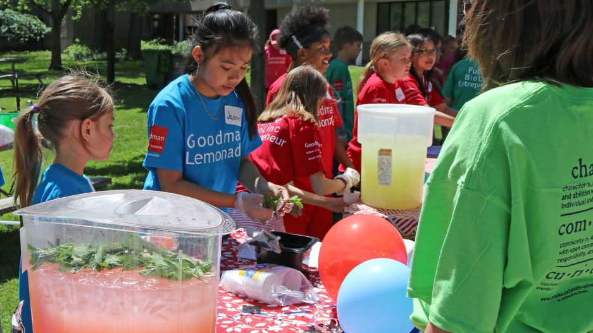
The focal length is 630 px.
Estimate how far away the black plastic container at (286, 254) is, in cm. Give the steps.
Opposite edges: (249, 244), (307, 253)
Physical size: about 22.3 cm
Apparent size = sqrt((307 - 249)^2 + (253 - 244)^2) = 59 px
Distance = focal length * physical size / apparent size = 630 * 22.3 / 59 = 238.1 cm
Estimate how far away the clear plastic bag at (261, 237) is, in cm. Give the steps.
Opposite edges: (237, 251), (281, 251)
Physical size: about 17.0 cm
Apparent size = 281 - 237 = 44 px
Distance = focal length * physical size / apparent size = 630 * 17.0 / 44 = 243.4 cm
